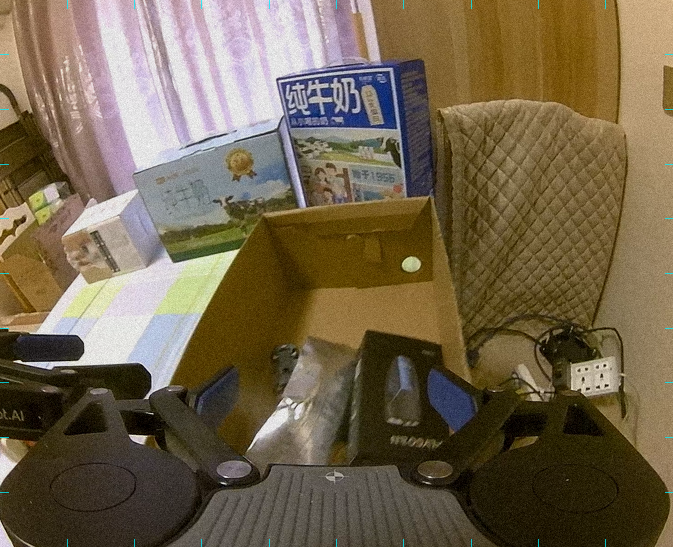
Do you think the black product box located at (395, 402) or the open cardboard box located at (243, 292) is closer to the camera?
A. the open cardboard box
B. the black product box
B
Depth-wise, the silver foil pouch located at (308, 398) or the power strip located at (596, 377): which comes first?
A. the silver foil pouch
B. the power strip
A
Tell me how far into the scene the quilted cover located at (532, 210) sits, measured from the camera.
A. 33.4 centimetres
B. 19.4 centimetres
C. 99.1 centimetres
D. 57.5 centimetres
D
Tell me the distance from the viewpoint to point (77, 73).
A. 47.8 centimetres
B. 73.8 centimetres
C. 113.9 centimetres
C
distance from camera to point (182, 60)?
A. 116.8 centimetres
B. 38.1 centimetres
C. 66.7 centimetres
A
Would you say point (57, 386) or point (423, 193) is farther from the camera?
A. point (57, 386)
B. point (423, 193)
B
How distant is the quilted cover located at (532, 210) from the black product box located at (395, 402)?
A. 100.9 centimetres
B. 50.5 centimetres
B
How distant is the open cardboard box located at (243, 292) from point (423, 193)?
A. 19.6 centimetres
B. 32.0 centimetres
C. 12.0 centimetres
B
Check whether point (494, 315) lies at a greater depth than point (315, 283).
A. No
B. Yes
B
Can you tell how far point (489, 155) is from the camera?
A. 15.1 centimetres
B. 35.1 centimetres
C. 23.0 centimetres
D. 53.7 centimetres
D
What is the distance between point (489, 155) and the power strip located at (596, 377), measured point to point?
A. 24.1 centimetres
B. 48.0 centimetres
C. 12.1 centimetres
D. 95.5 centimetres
B
